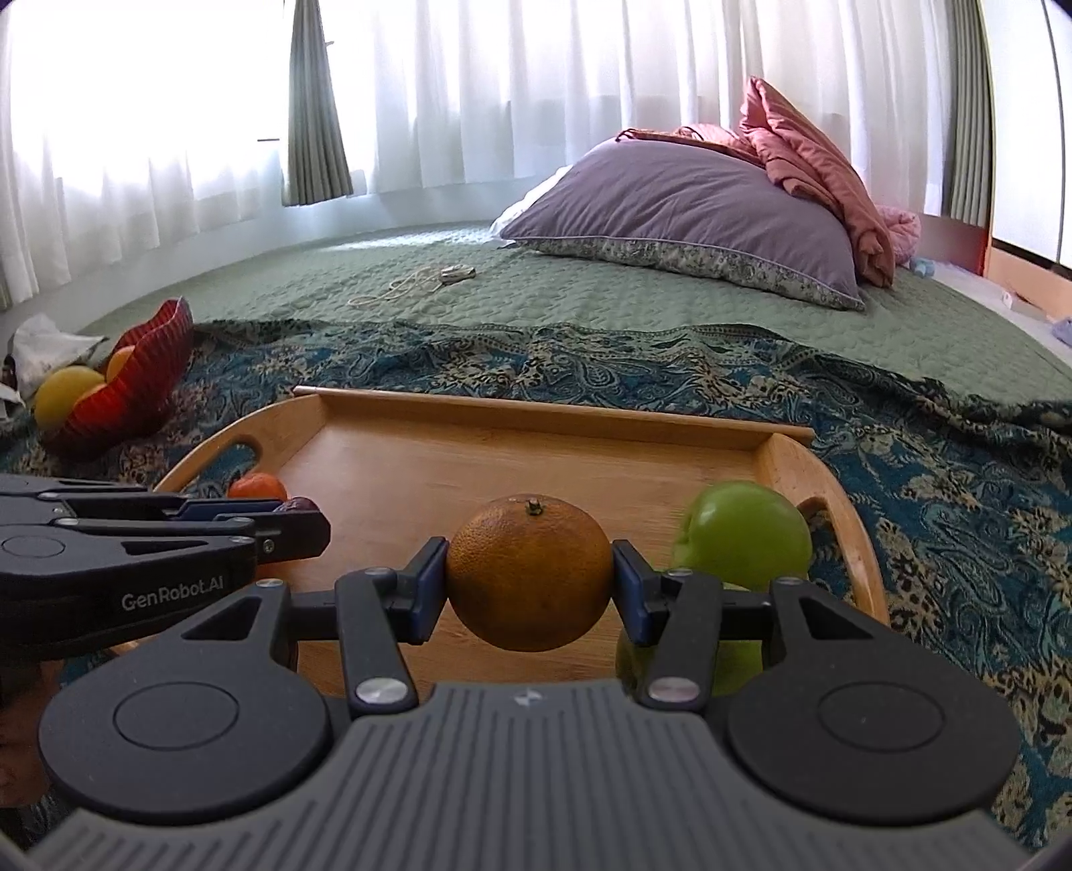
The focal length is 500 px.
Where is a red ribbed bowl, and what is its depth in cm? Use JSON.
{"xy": [132, 407], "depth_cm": 32.8}
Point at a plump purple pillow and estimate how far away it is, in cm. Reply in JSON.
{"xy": [671, 207], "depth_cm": 76.8}
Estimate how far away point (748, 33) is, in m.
1.022
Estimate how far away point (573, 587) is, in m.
0.113
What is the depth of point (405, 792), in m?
0.039
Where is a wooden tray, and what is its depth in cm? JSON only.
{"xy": [396, 470], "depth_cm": 29.2}
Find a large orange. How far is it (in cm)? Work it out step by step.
Location: (530, 567)
Edge pixels: (446, 573), (612, 573)
Size in the image = 612 - 446 = 166 px
Actual size ≈ 4.1 cm
Depth = focal length * actual size / size in the image = 500 * 4.1 / 166 = 12.3 cm
